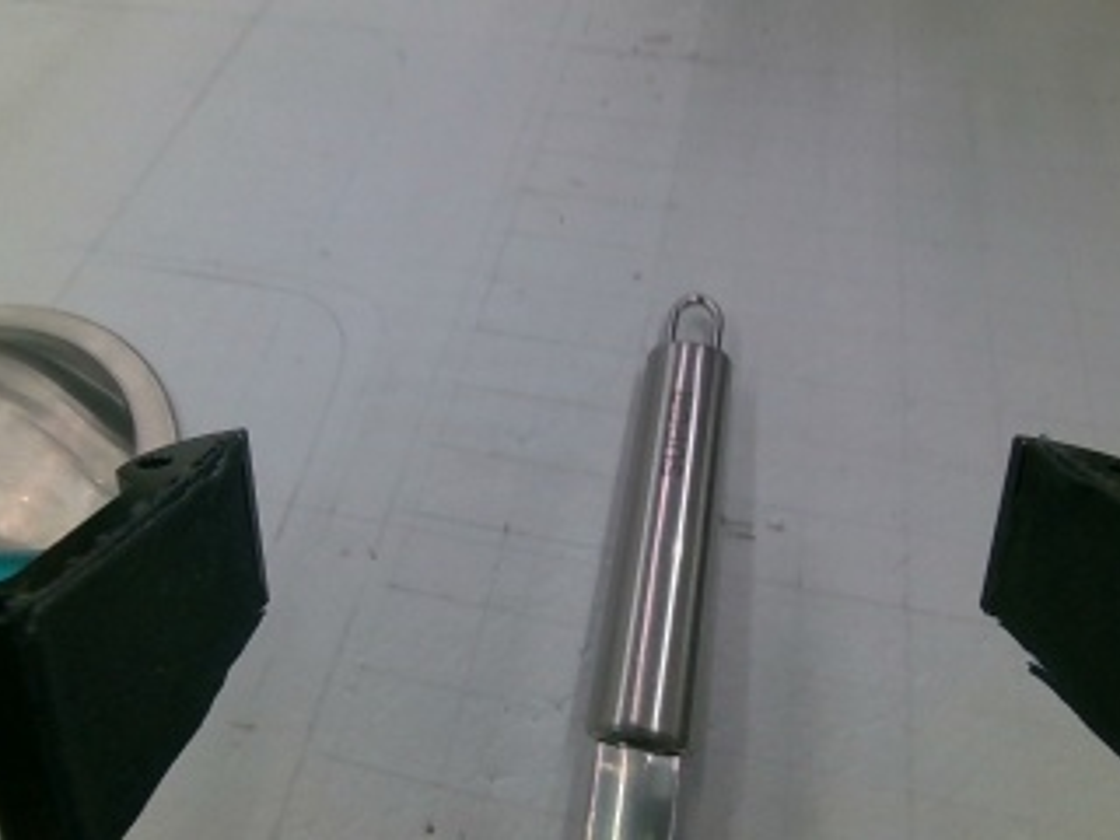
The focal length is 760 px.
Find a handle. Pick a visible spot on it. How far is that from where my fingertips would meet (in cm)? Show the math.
Where the fingertips would meet: pixel (611, 470), depth ≈ 11.4 cm
Handle: pixel (663, 540), depth ≈ 17.2 cm
Ahead = object depth − fingertip depth = 17.2 − 11.4 = 5.8 cm
Right of the fingertips ≈ 1.7 cm
Down from the fingertips ≈ 2.0 cm
Distance = √(ahead² + right² + down²) = √(5.8² + 1.7² + 2.0²) = 6.4 cm
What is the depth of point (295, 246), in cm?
24.3
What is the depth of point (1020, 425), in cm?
19.9
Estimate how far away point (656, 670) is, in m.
0.153
